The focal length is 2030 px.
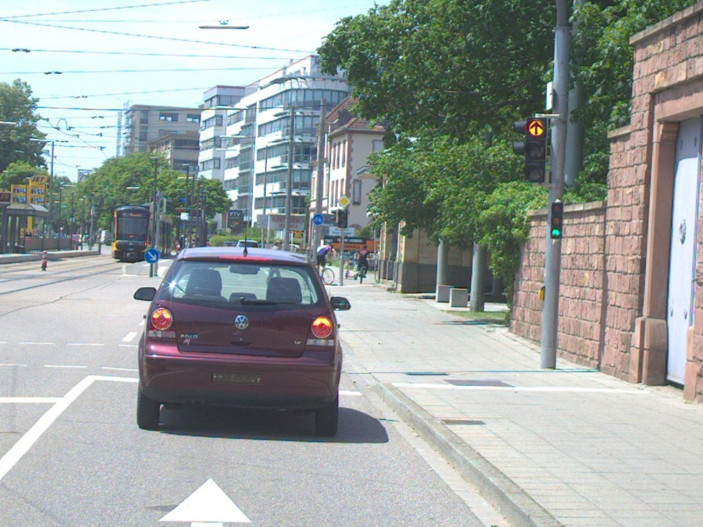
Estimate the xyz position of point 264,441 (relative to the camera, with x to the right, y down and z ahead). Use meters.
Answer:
(-0.66, 1.35, 15.41)

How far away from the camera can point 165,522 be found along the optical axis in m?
10.9

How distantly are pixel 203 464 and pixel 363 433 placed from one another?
2.96 metres

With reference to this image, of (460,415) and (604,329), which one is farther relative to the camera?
(604,329)

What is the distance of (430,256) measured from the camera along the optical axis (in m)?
69.9

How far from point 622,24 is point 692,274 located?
15.8m

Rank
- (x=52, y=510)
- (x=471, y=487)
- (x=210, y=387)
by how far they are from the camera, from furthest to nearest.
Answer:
(x=210, y=387), (x=471, y=487), (x=52, y=510)

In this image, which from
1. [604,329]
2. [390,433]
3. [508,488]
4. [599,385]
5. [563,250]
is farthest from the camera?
[563,250]

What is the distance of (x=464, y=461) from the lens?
1454 cm

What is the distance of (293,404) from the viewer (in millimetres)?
15687

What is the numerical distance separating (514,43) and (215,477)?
22310 millimetres

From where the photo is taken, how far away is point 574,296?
29070 mm

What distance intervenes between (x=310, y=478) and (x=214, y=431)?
2965 mm

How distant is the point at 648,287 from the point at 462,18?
12188mm

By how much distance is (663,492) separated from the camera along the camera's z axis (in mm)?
12007

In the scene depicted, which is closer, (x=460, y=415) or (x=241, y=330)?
(x=241, y=330)

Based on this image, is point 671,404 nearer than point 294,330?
No

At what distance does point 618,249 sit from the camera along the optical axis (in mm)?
25879

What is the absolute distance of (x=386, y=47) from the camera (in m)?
38.5

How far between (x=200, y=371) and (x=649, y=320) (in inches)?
348

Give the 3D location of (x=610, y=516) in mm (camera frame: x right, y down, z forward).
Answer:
(1376, 1331, 10801)

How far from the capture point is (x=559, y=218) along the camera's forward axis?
3118 centimetres

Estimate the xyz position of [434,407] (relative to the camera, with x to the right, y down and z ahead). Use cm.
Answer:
(73, 127, 1794)
